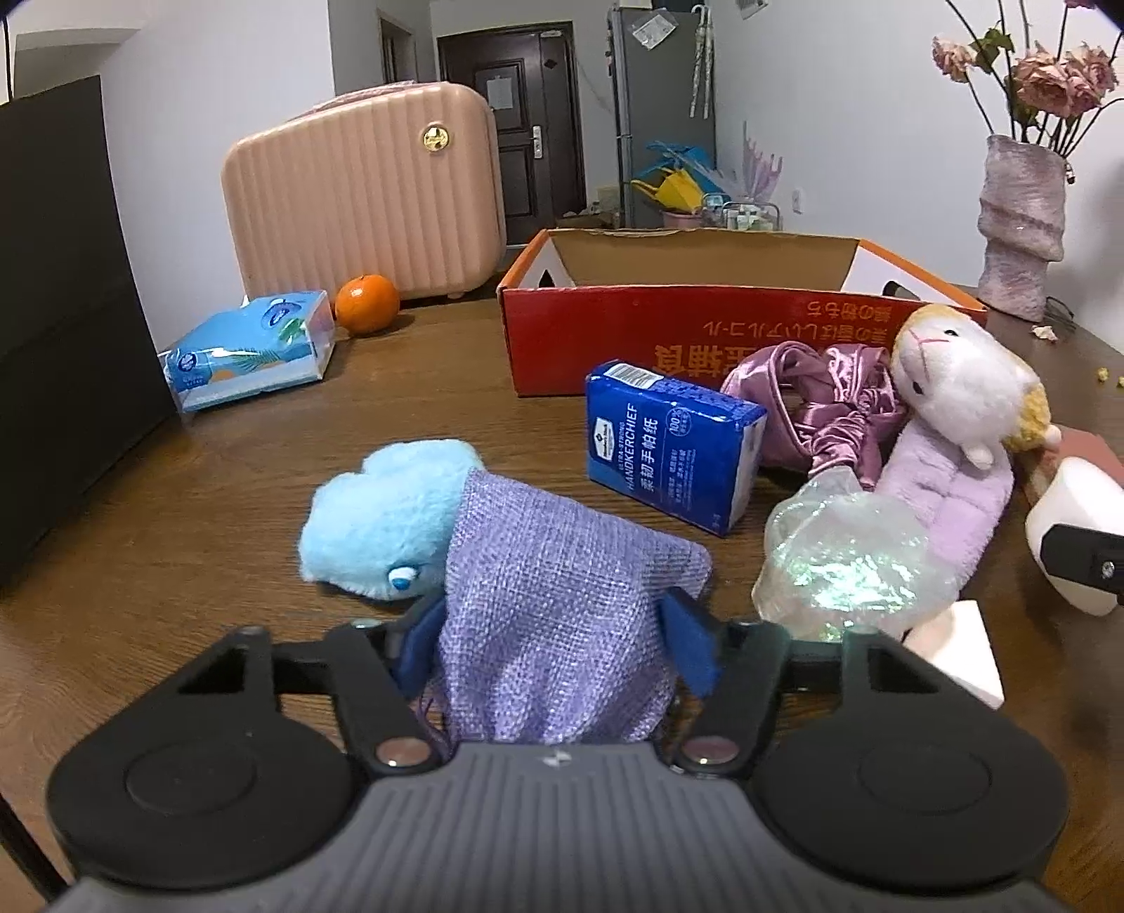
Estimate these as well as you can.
> If a level laser beam moves upward across the image from its bottom, which of the blue handkerchief pack at x=670, y=457 or the purple pouch at x=554, y=603 does it cross first? Return JSON.
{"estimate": "the purple pouch"}
> Sweeping across the picture rightward, which of the blue handkerchief pack at x=670, y=457 or the light blue plush toy at x=386, y=520 gets touched last? Return JSON.
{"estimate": "the blue handkerchief pack"}
> Would the purple pouch at x=554, y=603 need a longer hook than the blue handkerchief pack at x=670, y=457 to pull it in to the camera? Return JSON.
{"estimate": "no"}
> To shrink the gap between the light blue plush toy at x=386, y=520 and the blue handkerchief pack at x=670, y=457, which way in the picture should the light blue plush toy at x=386, y=520 be slid, left or right? Return JSON.
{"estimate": "right"}
